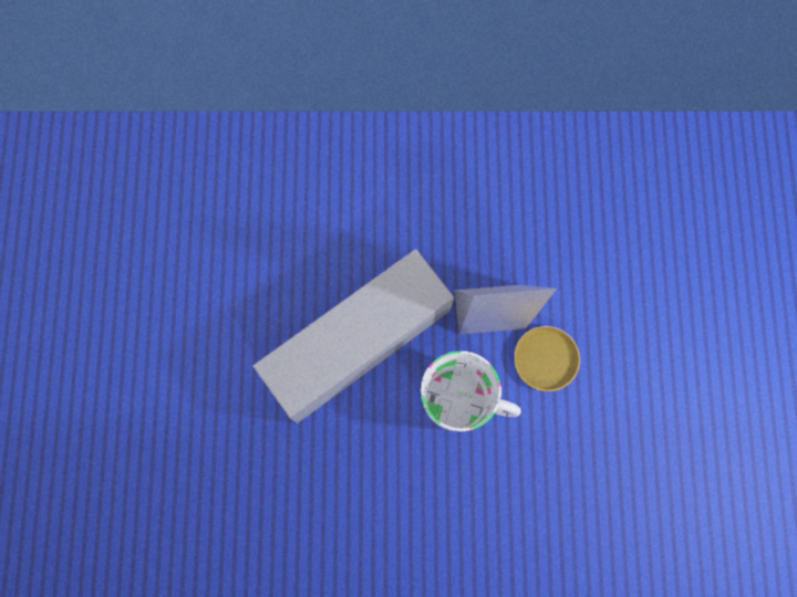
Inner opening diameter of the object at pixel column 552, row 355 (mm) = 73
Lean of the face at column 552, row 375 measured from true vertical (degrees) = 90
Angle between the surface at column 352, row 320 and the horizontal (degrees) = 0
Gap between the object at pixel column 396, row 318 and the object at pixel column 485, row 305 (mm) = 8
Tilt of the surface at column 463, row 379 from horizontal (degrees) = 1
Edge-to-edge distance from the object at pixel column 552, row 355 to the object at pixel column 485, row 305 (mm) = 6
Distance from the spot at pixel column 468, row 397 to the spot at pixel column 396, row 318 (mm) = 133
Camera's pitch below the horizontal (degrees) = 77
